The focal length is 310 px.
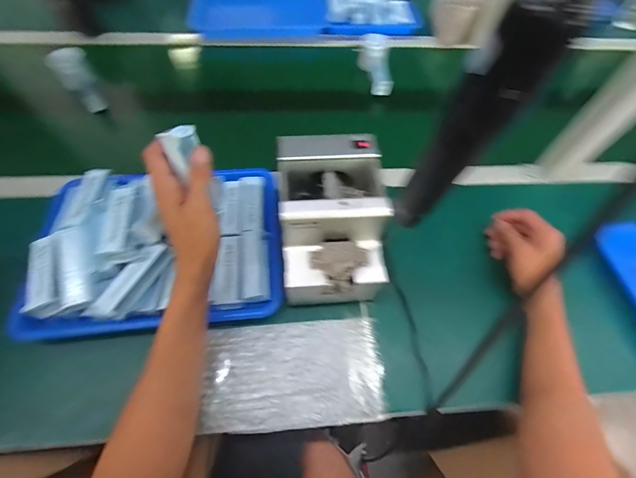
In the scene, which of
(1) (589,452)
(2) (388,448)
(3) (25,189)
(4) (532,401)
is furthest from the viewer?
(2) (388,448)

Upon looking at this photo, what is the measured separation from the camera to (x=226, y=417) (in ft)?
1.194

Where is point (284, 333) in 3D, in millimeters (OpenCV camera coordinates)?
(-44, 126, 415)

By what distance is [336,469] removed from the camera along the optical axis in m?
0.466

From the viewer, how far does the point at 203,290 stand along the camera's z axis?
0.338m

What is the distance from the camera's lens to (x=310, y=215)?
0.341 metres

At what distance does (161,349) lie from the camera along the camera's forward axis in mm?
309

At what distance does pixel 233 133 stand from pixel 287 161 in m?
0.288

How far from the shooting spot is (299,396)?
37.6 centimetres

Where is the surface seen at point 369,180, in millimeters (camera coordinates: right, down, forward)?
(67, -75, 401)

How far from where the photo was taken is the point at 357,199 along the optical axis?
352 millimetres

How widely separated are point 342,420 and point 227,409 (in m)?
0.138

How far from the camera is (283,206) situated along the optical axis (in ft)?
1.097

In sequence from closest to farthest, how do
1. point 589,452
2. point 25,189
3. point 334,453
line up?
point 589,452 → point 334,453 → point 25,189

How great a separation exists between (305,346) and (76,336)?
291mm

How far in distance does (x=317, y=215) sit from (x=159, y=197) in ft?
0.581

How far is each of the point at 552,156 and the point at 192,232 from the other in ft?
1.972

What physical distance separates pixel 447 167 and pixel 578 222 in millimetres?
503

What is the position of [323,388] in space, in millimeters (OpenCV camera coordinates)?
(7, 184, 382)

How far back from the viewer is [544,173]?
554mm

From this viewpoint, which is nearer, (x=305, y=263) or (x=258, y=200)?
(x=305, y=263)

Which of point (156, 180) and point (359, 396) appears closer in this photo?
point (156, 180)
